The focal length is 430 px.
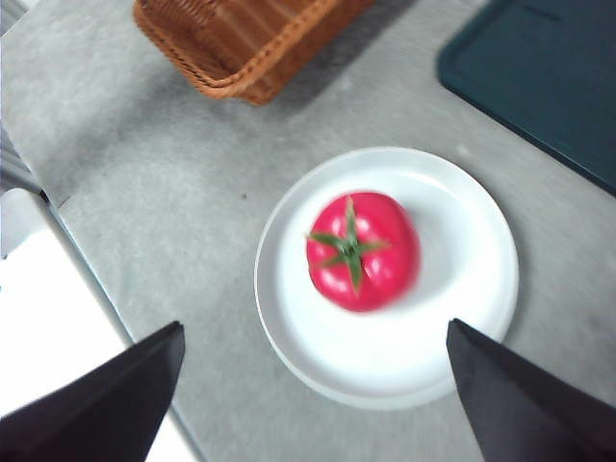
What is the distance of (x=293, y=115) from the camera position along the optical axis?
0.401 meters

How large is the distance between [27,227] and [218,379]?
290mm

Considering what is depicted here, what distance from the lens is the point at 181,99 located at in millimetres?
455

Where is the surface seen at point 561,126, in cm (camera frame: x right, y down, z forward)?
(17.7, -7.4, 31.4)

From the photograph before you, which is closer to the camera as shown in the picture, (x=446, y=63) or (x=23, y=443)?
(x=23, y=443)

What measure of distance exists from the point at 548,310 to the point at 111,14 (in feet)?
1.911

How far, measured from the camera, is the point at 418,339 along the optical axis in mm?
296

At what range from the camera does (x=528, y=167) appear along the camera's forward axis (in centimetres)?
31.5

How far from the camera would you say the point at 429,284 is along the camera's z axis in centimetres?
30.6

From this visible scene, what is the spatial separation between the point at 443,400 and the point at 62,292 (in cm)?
35.6

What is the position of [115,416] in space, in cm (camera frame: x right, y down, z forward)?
(-4.0, 3.8, 8.8)

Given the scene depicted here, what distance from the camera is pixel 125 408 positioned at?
0.299 ft

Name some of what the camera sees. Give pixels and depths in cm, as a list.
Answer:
- plate (480, 318): 28.6 cm

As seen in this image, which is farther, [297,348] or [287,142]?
[287,142]

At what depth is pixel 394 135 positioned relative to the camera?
36.0 cm

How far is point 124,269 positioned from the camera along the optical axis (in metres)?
0.402

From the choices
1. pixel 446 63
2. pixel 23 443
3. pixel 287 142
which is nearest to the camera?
pixel 23 443

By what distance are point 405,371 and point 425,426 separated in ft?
0.117
